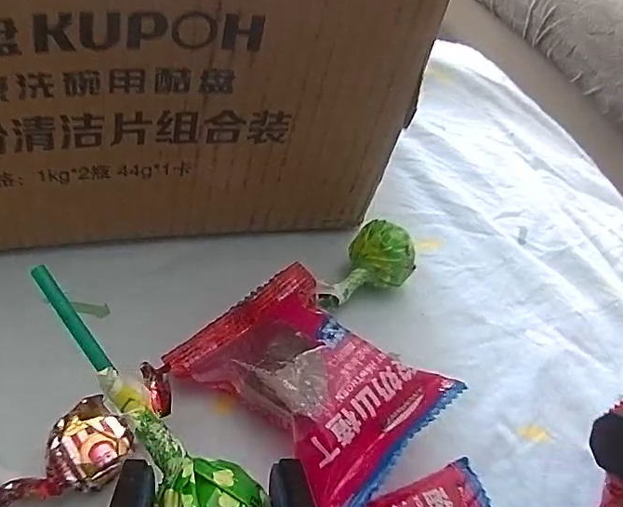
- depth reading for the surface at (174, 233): 0.21 m.
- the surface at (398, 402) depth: 0.15 m.
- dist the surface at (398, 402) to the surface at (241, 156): 0.09 m.
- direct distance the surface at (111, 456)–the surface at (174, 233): 0.10 m.
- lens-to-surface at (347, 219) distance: 0.23 m.
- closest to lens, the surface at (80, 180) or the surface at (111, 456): The surface at (111, 456).
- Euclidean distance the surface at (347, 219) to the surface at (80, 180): 0.11 m.
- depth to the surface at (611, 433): 0.15 m.
